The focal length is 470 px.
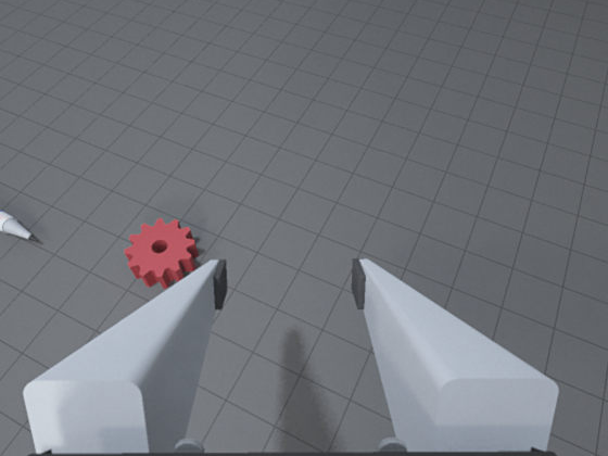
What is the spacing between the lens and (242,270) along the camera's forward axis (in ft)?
0.894

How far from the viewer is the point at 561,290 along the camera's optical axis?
0.267 meters

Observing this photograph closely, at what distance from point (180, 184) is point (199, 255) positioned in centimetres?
6.0

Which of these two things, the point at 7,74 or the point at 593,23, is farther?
the point at 593,23

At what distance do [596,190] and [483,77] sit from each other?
0.405ft

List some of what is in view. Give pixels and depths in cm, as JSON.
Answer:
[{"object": "gear", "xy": [165, 262], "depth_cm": 25.9}]

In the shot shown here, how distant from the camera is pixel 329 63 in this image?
1.257 ft

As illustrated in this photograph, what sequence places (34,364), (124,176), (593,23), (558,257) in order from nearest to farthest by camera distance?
(34,364) → (558,257) → (124,176) → (593,23)

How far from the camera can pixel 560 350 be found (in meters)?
0.247

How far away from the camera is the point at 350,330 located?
25.2 cm

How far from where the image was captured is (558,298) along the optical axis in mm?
264

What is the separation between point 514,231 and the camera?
0.289m

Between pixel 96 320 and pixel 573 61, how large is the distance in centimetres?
40.1

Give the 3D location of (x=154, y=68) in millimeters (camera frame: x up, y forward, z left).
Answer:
(130, 380, 123)

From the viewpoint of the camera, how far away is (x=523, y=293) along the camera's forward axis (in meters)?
0.265

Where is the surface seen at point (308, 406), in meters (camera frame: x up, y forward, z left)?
(-0.089, 0.229, -0.002)

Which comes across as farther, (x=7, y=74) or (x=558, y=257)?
(x=7, y=74)

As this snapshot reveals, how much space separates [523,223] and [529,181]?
0.116ft
